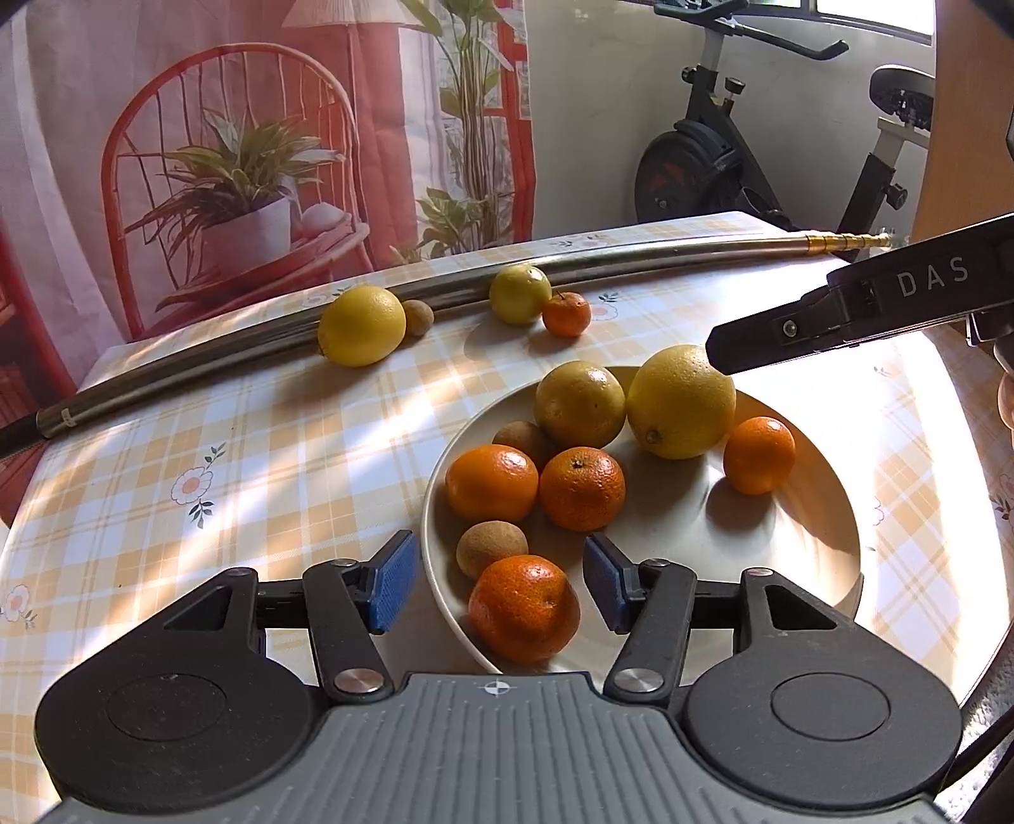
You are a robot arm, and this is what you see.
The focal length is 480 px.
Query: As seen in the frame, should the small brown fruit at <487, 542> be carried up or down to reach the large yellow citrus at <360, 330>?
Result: Up.
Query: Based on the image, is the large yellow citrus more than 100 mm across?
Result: Nope.
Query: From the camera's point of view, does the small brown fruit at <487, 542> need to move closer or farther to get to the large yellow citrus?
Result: Farther.
